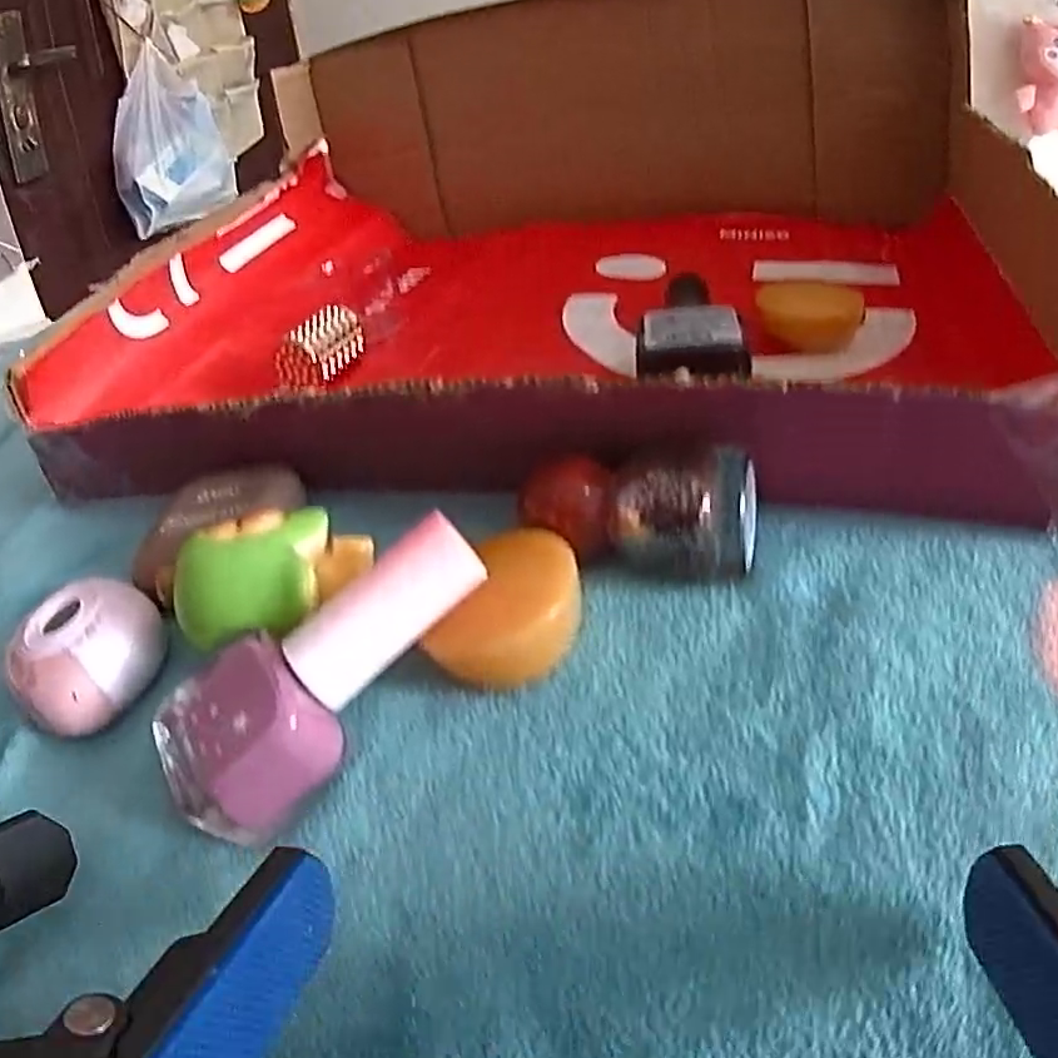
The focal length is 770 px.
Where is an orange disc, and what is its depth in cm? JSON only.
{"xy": [507, 637], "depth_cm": 14.7}
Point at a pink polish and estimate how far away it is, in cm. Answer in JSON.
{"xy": [251, 739], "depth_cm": 12.8}
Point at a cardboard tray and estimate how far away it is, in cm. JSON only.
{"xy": [758, 123], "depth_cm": 32.5}
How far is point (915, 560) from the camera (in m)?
0.176
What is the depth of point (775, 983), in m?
0.111
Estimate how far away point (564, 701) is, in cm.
15.6
